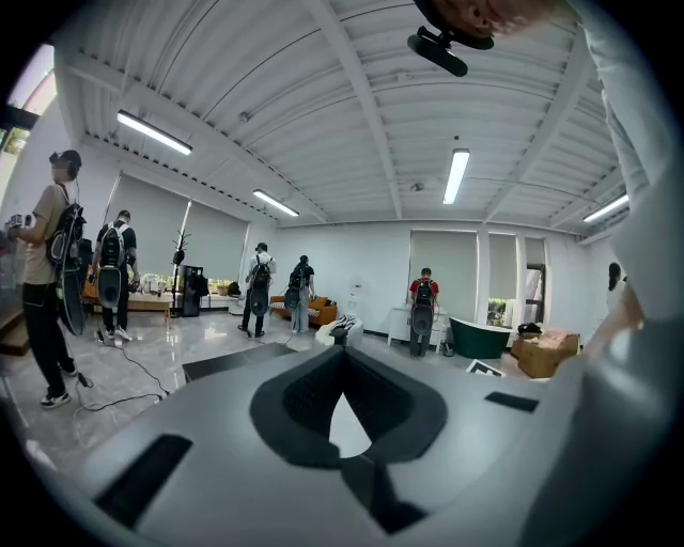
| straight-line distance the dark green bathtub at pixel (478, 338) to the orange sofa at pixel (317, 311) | 10 ft |
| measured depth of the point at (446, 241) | 10 ft |
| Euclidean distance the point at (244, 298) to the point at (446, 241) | 16 ft |
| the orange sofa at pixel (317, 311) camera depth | 11 ft |
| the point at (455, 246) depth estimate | 10 ft |
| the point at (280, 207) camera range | 10 ft |
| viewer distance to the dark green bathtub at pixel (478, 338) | 7 ft |
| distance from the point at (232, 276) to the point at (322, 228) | 9 ft |
